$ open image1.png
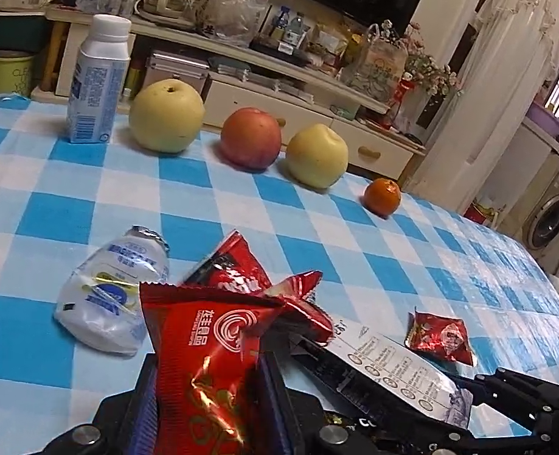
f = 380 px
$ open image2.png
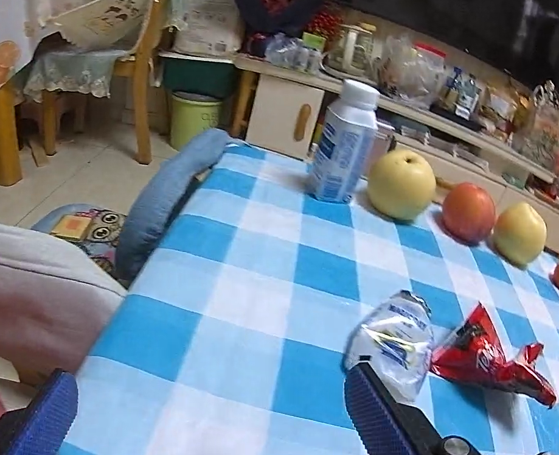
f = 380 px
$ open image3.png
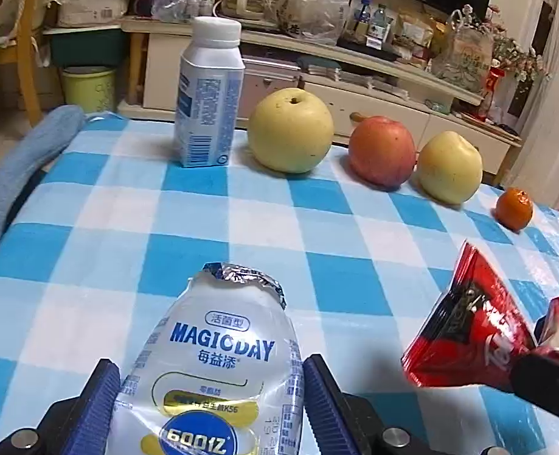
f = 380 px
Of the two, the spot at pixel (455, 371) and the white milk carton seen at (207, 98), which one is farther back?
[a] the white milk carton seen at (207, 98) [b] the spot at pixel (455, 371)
[a]

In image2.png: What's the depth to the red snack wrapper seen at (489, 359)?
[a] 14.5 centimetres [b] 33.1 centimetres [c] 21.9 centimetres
[c]

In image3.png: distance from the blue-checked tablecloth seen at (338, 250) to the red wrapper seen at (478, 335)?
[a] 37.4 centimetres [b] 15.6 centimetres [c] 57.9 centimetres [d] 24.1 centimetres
[b]

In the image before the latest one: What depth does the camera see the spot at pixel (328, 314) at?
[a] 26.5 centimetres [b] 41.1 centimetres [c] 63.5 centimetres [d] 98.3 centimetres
[a]

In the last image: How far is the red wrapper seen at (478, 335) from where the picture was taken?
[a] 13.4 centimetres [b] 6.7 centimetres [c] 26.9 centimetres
[a]

